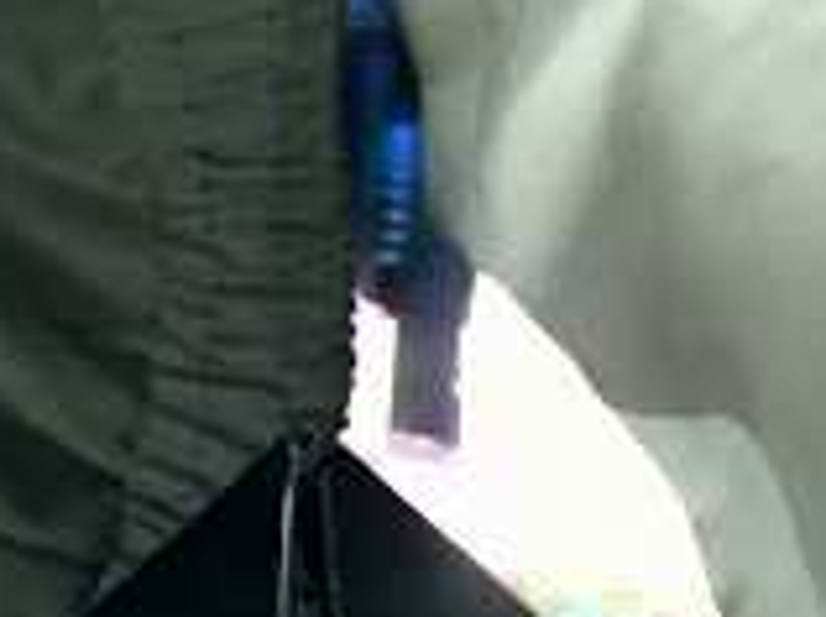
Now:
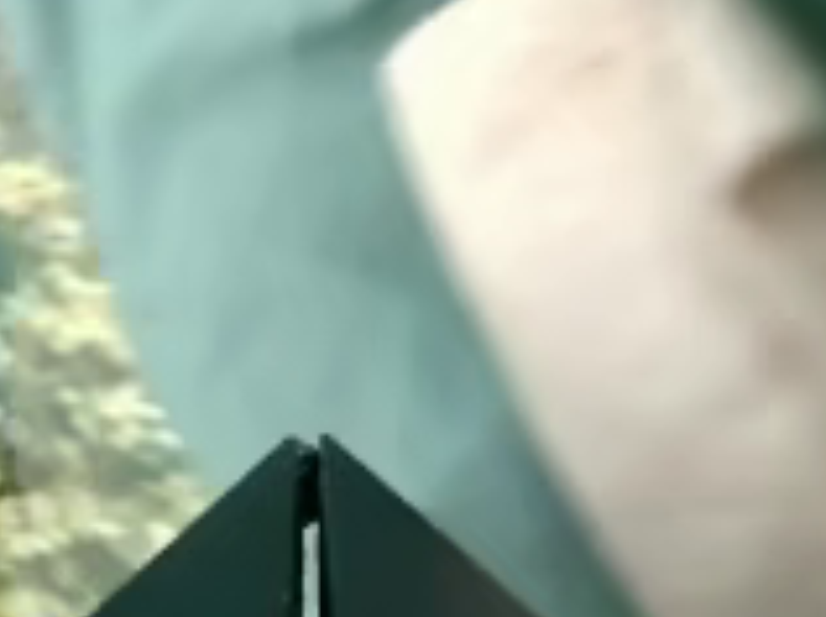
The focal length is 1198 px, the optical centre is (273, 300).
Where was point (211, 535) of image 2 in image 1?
on the gripper
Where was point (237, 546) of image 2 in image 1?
on the gripper
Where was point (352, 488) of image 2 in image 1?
on the gripper
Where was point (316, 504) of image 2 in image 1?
on the gripper
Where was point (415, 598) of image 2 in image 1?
on the gripper
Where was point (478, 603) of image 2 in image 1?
on the gripper
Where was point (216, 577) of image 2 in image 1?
on the gripper
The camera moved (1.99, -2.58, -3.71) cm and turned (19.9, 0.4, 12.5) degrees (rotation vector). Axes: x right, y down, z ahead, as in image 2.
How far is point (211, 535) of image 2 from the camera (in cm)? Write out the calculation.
Same point in image 1: it moves with the camera, so can't triangulate
Depth by eye ≈ 12.7 cm
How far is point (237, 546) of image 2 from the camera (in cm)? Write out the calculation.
Same point in image 1: it moves with the camera, so can't triangulate
Depth by eye ≈ 12.5 cm
